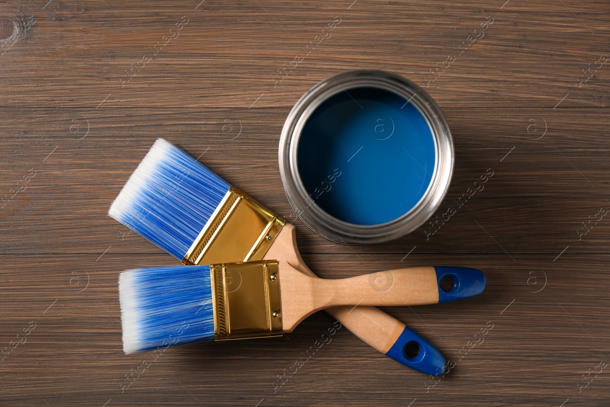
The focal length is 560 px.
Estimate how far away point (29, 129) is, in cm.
38.5
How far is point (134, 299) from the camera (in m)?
0.350
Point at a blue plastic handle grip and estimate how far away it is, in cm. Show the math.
Position in the image: (416, 353)
Opposite edges: (396, 340), (444, 369)
Span in pixels = sqrt((444 - 396)^2 + (369 - 340)^2) = 56 px
True span: about 3.7 cm
Depth = focal length * true span / span in pixels = 560 * 3.7 / 56 = 37.0 cm
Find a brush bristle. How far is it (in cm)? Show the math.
Position in the image: (169, 198)
Opposite edges: (137, 232), (201, 164)
Span in pixels = sqrt((201 - 137)^2 + (232 - 164)^2) = 93 px
True span: about 6.1 cm
Depth = focal length * true span / span in pixels = 560 * 6.1 / 93 = 36.7 cm
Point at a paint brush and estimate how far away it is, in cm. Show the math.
Position in the image: (240, 236)
Opposite edges: (133, 175), (443, 363)
Span in pixels = sqrt((443 - 133)^2 + (363 - 175)^2) = 363 px
True span: about 23.7 cm
Depth = focal length * true span / span in pixels = 560 * 23.7 / 363 = 36.6 cm
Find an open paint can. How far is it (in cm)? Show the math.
Position in the image: (365, 156)
Opposite edges: (304, 222), (425, 92)
Span in pixels = sqrt((425 - 304)^2 + (222 - 92)^2) = 178 px
True span: about 10.1 cm
Depth = focal length * true span / span in pixels = 560 * 10.1 / 178 = 31.8 cm
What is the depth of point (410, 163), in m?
0.314
